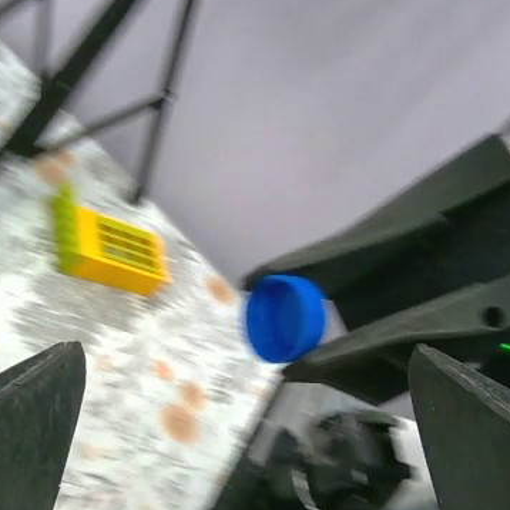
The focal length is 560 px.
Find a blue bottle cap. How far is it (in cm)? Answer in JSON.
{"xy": [284, 311], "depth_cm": 19.0}
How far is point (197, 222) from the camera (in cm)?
75.3
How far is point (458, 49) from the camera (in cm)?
58.0
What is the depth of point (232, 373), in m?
0.619
